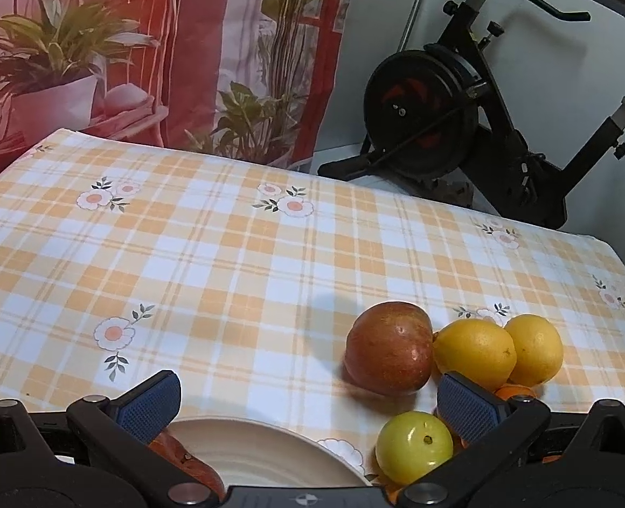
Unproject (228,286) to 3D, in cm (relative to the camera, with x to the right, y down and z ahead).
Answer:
(-6.8, 2.6, 32.2)

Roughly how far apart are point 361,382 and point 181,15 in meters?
0.627

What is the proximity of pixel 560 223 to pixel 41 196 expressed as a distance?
4.334 ft

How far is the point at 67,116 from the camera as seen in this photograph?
500 mm

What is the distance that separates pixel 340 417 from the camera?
0.827ft

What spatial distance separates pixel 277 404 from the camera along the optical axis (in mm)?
250

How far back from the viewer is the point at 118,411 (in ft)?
0.320

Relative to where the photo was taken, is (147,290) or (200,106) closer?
(147,290)

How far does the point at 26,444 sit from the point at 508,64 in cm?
161.9

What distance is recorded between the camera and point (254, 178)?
0.455 metres

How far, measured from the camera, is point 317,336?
0.990 feet

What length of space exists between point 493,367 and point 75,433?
0.841ft

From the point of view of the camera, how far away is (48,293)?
0.895 feet

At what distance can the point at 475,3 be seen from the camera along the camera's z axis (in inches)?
40.34

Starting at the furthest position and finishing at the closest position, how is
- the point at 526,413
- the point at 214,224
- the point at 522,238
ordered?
the point at 522,238 > the point at 214,224 > the point at 526,413

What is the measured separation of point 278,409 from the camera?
24.8 centimetres

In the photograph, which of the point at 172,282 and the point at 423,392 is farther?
the point at 172,282

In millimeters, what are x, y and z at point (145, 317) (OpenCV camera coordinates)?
(-125, 46, 281)

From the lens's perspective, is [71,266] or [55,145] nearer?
[71,266]

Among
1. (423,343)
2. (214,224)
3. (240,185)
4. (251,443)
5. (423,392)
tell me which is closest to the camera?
(251,443)

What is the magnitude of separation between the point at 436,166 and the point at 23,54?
126.8 cm

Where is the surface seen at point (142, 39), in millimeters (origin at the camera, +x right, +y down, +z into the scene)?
(-267, -347, 535)

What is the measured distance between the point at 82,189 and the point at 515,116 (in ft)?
4.684
